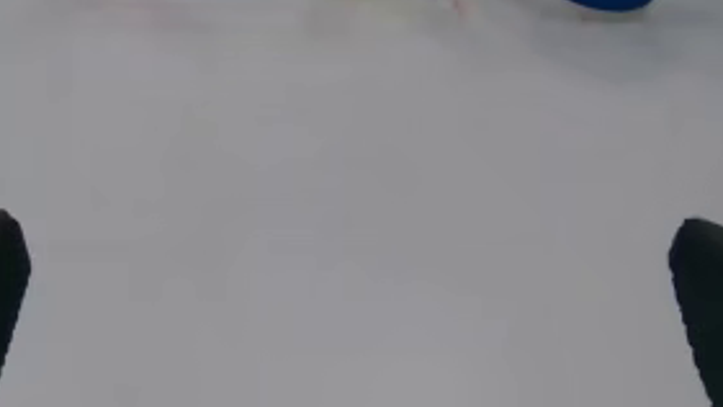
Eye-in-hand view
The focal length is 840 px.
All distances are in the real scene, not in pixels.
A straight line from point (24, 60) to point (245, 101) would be 12 cm long.
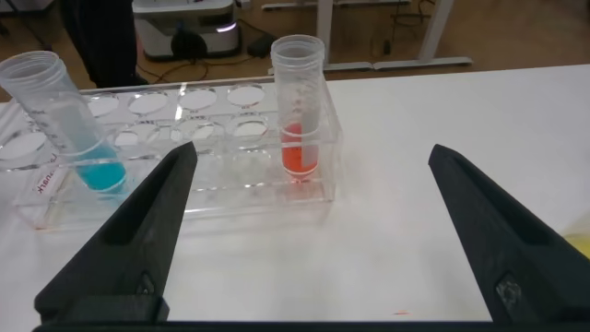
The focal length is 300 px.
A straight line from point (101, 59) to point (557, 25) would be 278 cm long.
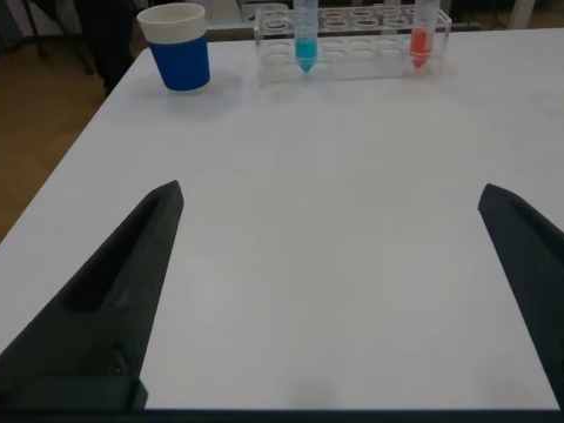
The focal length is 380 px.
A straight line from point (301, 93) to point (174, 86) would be 16 cm long.
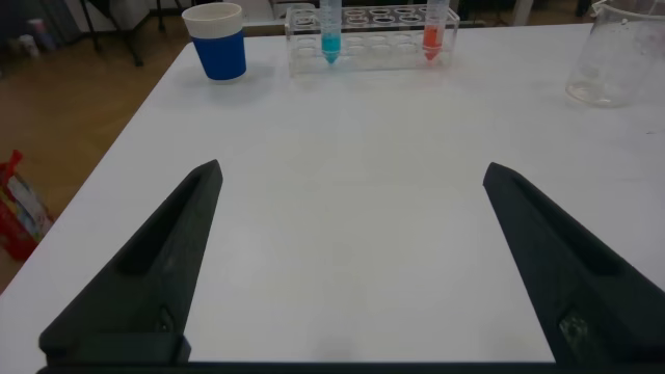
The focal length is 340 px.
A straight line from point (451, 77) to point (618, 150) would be 22 cm long.
